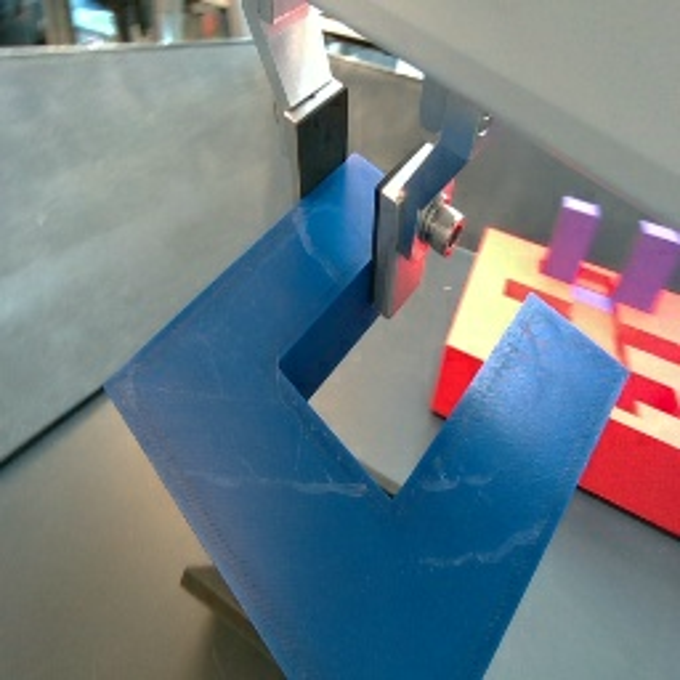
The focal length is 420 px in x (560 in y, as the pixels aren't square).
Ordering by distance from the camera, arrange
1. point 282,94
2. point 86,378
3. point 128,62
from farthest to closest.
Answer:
point 128,62, point 86,378, point 282,94

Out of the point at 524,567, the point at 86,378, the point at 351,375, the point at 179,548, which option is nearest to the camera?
the point at 524,567

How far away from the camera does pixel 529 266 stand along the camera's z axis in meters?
0.431

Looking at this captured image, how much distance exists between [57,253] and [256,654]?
25.9cm

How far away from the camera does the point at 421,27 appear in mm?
74

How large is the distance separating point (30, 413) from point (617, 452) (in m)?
0.397

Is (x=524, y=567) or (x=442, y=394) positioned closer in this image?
(x=524, y=567)

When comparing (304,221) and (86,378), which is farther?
(86,378)

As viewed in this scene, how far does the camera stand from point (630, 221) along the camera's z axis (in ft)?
1.637

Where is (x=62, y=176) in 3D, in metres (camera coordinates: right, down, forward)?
(-0.215, -0.097, 0.327)

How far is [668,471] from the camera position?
275 mm

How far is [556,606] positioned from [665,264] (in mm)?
275

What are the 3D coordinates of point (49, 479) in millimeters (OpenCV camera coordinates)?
(-177, 66, 256)

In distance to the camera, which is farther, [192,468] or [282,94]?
[282,94]

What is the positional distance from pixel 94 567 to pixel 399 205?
0.221 meters

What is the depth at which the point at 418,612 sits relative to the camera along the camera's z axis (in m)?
0.089

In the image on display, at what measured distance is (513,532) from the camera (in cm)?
9.5

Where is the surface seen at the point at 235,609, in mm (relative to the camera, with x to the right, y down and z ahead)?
(-43, 89, 180)

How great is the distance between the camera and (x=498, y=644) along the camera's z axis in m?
0.086

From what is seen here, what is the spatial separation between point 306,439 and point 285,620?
0.032m

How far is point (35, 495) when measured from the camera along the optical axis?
24.8cm

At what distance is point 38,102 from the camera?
0.330 metres

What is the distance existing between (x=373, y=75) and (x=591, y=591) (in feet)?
1.718
